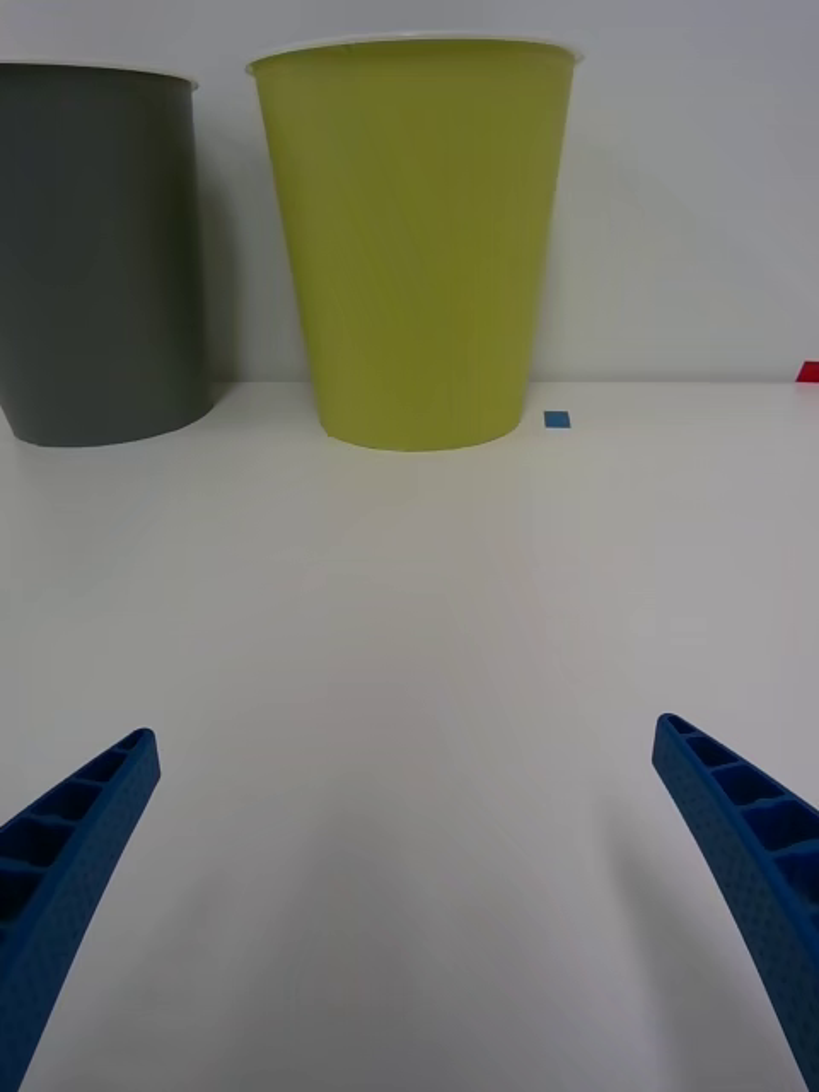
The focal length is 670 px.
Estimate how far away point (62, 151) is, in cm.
39.7
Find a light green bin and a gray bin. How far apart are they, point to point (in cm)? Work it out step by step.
Light green bin: pixel (418, 239), depth ≈ 38.9 cm
Gray bin: pixel (103, 258), depth ≈ 43.7 cm
Gap across the image ≈ 20.7 cm
Depth gap = 43.7 - 38.9 = 4.8 cm
Distance = sqrt(gap across the image^2 + depth gap^2) = sqrt(20.7^2 + 4.8^2) = 21.2 cm
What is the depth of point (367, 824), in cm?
20.1
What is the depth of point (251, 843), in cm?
19.6
